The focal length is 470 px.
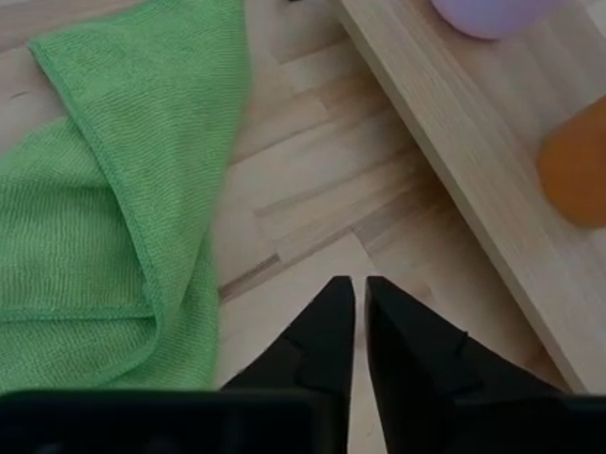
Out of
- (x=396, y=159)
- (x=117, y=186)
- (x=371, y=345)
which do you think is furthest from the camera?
(x=396, y=159)

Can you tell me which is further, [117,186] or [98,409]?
[117,186]

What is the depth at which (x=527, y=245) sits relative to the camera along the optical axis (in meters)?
0.289

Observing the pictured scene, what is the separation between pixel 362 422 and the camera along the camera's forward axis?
0.277 metres

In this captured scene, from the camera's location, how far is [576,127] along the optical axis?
0.280 metres

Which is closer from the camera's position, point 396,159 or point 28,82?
point 28,82

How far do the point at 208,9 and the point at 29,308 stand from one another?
19.4 cm

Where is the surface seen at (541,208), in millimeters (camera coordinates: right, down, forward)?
(153, -12, 299)

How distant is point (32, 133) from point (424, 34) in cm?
23.7

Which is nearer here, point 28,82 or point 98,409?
point 98,409

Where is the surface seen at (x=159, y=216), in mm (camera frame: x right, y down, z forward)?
(-69, -5, 231)

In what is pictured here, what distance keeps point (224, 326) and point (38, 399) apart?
236 millimetres

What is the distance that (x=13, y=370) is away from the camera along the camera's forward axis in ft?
0.703

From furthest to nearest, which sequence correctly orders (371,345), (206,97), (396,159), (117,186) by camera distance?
(396,159) > (206,97) > (117,186) > (371,345)

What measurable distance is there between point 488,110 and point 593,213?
9.2 centimetres

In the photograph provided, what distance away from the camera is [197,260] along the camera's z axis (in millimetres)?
255

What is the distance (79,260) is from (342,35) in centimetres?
23.6

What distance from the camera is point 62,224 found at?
0.747 feet

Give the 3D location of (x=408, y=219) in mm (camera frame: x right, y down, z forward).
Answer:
(72, -5, 321)

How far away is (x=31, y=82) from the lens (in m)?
0.268

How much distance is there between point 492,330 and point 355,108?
0.591 ft

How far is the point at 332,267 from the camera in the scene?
29.5cm

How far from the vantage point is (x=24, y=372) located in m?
0.215
